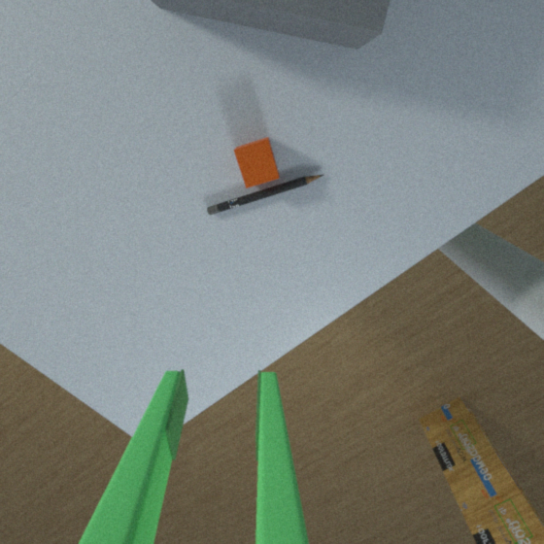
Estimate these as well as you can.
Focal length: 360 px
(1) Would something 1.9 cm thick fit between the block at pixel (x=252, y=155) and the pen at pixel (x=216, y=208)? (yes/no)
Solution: No.
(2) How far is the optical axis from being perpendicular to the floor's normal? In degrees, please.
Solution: 65 deg.
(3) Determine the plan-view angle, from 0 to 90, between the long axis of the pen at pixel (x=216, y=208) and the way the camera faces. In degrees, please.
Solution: 72 deg.
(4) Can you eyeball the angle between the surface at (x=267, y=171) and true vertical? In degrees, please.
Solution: 90 deg.
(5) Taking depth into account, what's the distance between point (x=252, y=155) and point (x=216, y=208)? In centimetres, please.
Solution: 7.0 cm.
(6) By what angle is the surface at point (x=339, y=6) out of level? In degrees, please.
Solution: 0 deg.
